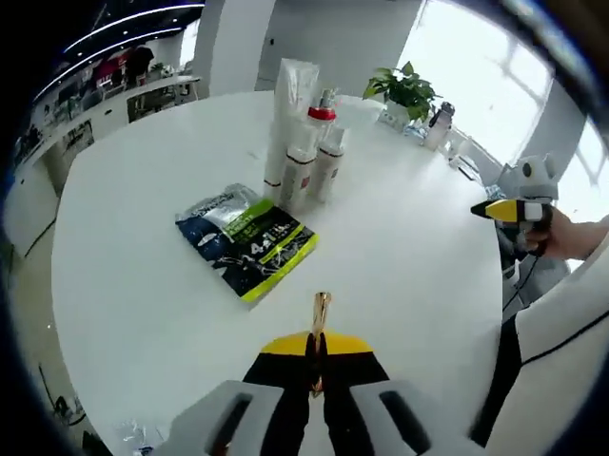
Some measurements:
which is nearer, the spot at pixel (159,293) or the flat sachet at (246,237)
spot at pixel (159,293)
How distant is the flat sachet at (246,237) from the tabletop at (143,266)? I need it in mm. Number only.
133
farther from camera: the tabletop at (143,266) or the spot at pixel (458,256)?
spot at pixel (458,256)
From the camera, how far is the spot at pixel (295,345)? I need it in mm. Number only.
90
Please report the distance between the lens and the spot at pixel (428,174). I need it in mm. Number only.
519
